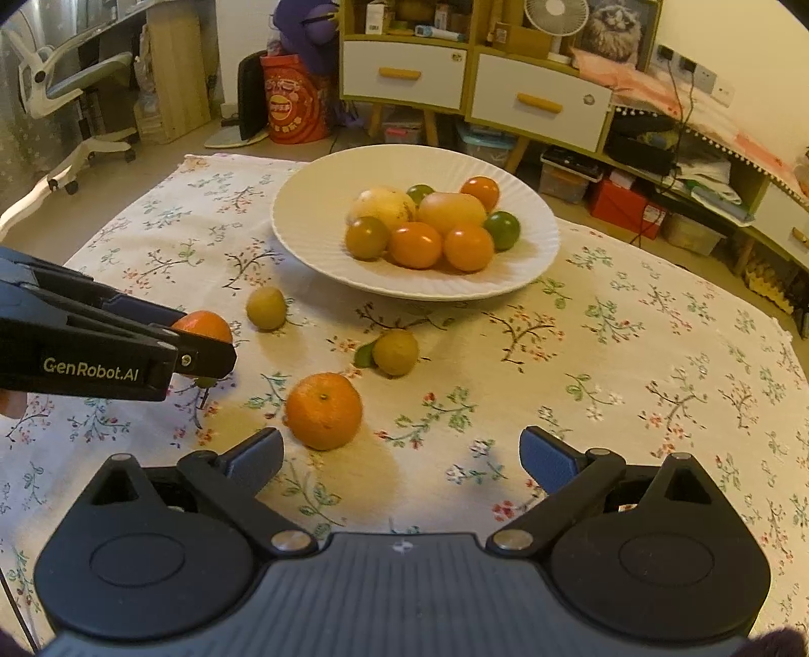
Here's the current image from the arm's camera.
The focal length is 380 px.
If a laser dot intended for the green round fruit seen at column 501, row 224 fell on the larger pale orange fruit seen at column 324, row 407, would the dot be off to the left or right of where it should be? Left
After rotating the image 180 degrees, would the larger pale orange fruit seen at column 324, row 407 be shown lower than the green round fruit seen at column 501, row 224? No
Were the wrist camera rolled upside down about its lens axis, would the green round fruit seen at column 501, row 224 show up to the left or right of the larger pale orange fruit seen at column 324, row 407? Left
